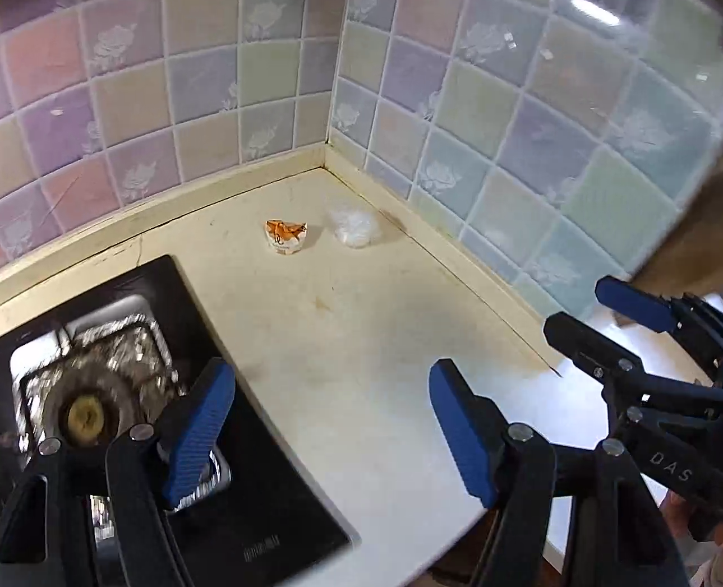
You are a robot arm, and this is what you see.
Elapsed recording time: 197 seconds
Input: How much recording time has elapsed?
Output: The elapsed recording time is 197 seconds.
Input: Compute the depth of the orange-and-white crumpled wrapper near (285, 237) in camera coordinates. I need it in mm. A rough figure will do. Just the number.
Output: 467
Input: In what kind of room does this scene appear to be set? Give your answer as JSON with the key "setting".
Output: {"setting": "kitchen"}
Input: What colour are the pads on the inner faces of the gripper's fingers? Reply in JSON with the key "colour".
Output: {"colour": "blue"}
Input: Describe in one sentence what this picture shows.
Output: A gripper with dark fingers is held over a kitchen corner with pastel wall tiles, where a small crumpled wrapper and a whitish crumpled item lie on the counter beside a gas hob.
